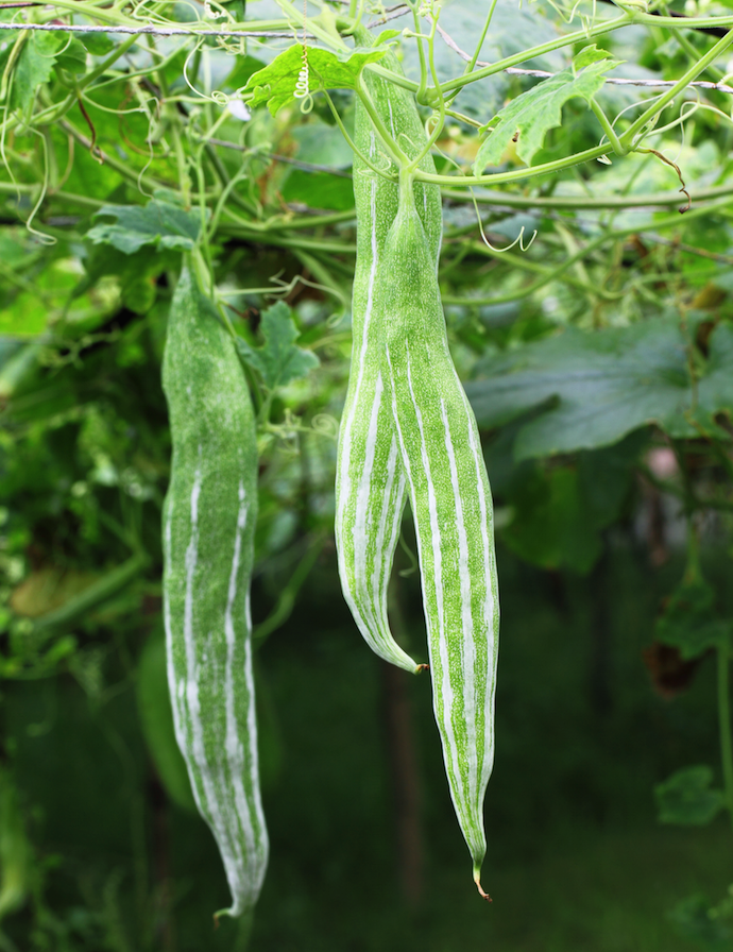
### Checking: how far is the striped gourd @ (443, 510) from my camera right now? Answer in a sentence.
The estimated depth of the striped gourd @ (443, 510) from the camera is 25.9 inches.

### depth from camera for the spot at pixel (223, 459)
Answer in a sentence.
The photo places the spot at pixel (223, 459) at a depth of 30.6 inches.

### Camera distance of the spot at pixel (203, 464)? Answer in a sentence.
The spot at pixel (203, 464) lies at roughly 30.6 inches from the camera.

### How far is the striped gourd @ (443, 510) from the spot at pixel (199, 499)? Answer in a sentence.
Going straight from the striped gourd @ (443, 510) to the spot at pixel (199, 499) covers 7.2 inches.

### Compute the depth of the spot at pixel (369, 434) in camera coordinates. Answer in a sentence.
The spot at pixel (369, 434) sits 26.6 inches from the camera.

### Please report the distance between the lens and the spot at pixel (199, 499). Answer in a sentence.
From where the picture was taken, the spot at pixel (199, 499) is about 30.5 inches away.

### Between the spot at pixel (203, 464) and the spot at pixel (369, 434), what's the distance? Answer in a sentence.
Taking depth into account, the spot at pixel (203, 464) and the spot at pixel (369, 434) are 5.7 inches apart.

